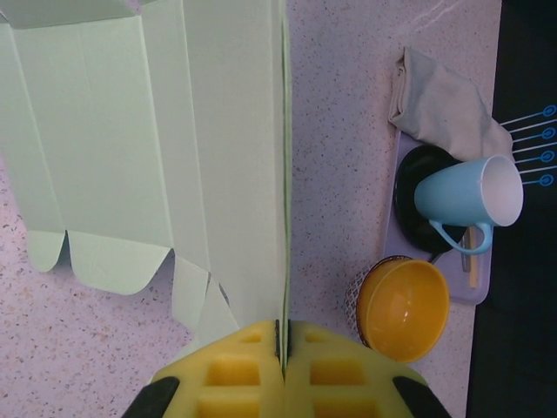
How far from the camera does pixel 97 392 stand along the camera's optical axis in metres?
0.286

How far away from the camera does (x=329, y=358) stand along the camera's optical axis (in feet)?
0.227

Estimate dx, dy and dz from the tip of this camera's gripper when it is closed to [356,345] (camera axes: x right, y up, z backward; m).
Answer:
(0.015, 0.006, 0.019)

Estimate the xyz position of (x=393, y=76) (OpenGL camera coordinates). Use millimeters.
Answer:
(156, 186, -463)

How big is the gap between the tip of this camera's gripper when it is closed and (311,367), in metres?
0.026

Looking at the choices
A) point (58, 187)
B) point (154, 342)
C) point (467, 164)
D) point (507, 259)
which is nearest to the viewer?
point (58, 187)

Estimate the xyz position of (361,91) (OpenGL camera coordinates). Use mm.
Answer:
(108, 160, -450)

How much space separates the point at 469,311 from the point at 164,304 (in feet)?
1.463

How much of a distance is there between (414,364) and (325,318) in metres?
0.161

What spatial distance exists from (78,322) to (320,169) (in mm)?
291

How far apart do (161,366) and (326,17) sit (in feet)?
1.453

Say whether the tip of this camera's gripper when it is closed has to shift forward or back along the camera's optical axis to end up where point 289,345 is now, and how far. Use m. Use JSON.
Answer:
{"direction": "back", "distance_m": 0.019}

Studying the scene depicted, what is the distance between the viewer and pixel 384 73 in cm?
47.2

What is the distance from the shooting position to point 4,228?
0.874 ft

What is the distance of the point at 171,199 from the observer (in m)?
0.230

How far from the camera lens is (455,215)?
1.345 feet

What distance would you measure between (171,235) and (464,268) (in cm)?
44.4

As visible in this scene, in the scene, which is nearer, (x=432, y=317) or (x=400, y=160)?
(x=432, y=317)

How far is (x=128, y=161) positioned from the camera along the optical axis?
228mm

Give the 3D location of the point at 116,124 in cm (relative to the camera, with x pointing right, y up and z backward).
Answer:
(-10.6, 5.7, -22.0)

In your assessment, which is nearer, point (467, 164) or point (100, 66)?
point (100, 66)

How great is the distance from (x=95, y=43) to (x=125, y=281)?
15.8 cm

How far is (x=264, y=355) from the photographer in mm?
70

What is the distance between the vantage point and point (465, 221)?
0.407m

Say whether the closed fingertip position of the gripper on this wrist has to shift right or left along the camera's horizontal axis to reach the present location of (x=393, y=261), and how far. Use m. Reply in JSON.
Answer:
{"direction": "right", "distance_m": 0.119}

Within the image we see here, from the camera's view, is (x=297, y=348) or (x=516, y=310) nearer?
(x=297, y=348)

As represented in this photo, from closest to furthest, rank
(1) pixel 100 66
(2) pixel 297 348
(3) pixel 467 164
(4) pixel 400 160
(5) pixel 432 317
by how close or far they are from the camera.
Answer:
(2) pixel 297 348, (1) pixel 100 66, (5) pixel 432 317, (3) pixel 467 164, (4) pixel 400 160
